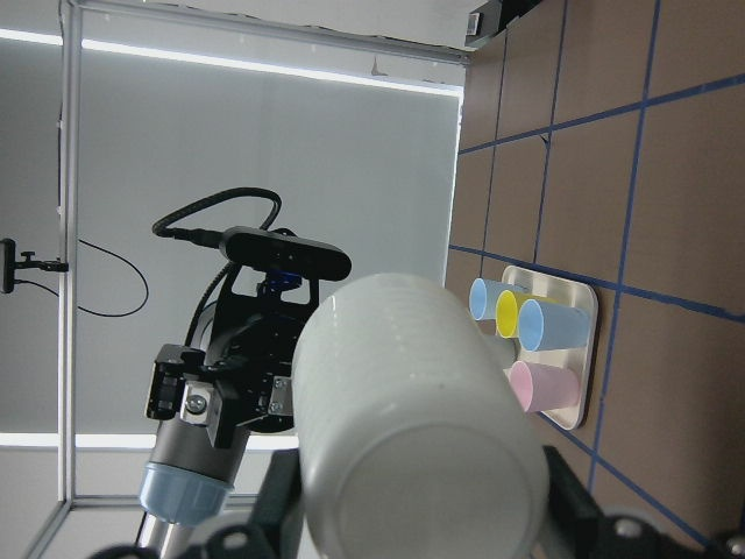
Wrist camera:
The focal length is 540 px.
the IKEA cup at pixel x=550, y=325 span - 9.6 centimeters
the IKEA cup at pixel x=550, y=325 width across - 6.4 centimeters
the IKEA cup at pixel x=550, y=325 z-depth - 74.4 centimeters
